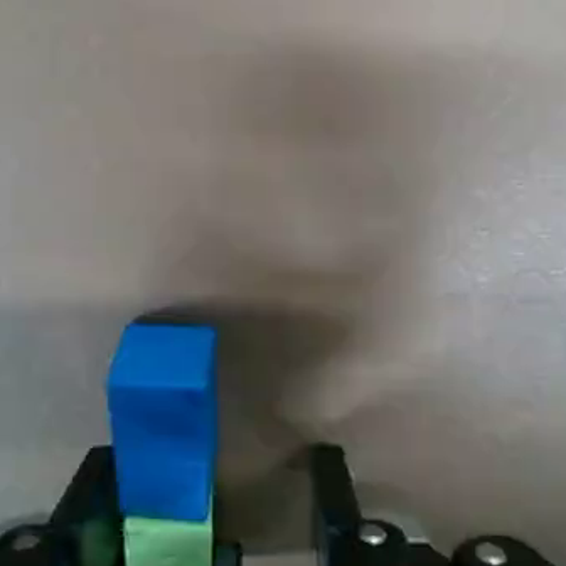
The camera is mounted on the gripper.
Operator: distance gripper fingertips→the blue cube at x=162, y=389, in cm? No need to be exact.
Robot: 5 cm
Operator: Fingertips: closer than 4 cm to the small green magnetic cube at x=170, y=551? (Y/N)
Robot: Y
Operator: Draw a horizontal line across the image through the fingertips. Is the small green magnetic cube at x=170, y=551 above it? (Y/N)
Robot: N
